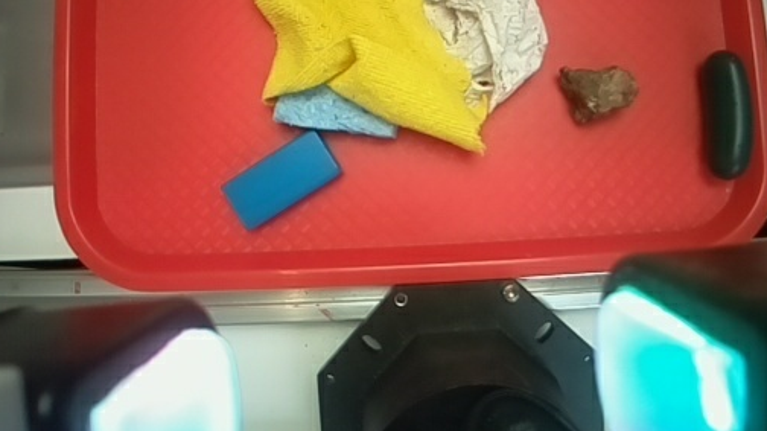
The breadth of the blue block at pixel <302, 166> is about 2.9 cm.
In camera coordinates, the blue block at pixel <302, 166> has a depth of 27.6 cm.
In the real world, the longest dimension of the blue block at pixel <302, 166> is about 6.1 cm.
